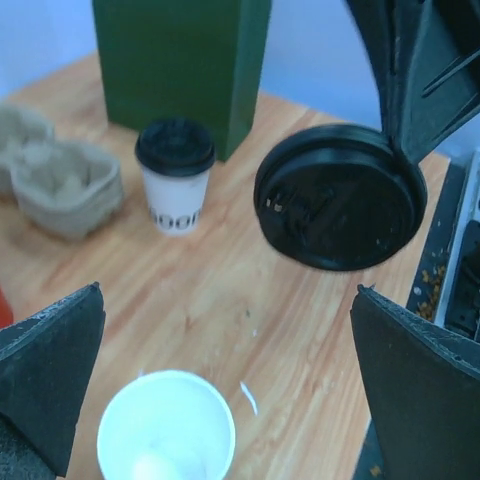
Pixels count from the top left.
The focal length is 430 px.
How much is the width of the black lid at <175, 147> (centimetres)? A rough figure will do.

About 8 cm

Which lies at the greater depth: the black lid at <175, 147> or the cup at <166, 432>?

The black lid

